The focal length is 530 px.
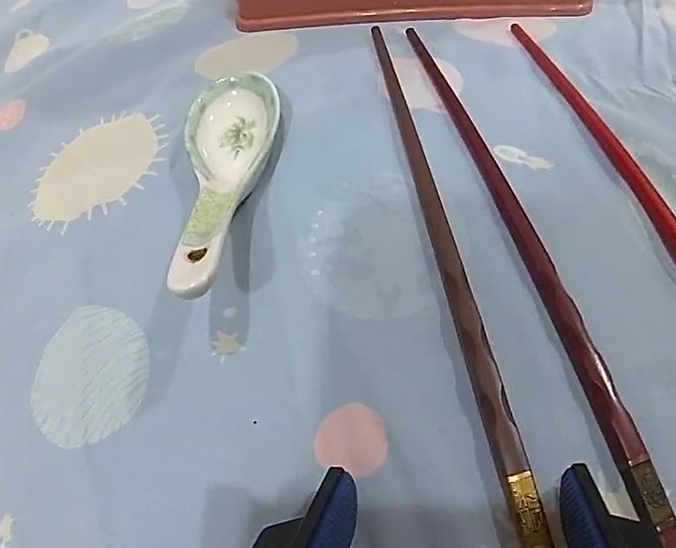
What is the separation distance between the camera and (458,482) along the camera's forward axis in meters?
0.118

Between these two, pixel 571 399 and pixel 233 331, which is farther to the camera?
pixel 233 331

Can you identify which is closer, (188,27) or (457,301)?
(457,301)

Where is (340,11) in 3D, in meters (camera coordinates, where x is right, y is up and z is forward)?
(-0.005, 0.130, 0.240)

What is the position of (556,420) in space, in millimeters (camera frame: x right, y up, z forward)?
(55, -37, 122)

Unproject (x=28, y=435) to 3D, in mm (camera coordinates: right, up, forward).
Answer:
(-101, -46, 142)

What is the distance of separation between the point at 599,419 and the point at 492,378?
31mm

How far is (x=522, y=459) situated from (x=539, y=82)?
0.154 m

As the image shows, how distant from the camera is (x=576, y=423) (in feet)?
0.397

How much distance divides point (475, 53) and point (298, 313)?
141 millimetres

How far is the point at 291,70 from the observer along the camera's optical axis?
220mm

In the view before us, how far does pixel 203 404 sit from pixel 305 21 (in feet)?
0.626

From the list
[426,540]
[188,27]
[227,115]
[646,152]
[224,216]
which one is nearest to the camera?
[426,540]

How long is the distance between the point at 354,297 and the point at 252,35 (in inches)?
6.53

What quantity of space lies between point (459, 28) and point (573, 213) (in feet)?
0.391

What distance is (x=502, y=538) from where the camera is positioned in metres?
0.108

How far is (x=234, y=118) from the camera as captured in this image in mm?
198

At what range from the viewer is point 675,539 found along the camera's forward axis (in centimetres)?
9.7

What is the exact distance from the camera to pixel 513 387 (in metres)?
0.129

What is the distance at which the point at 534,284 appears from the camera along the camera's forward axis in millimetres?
145

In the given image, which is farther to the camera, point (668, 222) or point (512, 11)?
point (512, 11)

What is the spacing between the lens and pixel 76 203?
0.637 ft

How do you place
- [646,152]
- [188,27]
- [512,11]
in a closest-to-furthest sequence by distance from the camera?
[646,152]
[512,11]
[188,27]
